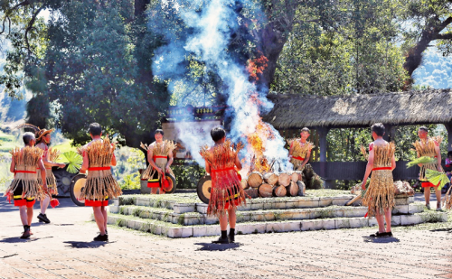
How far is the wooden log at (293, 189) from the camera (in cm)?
1199.2
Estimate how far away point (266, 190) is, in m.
11.758
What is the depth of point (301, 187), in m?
12.125
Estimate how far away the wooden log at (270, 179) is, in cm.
1187.5
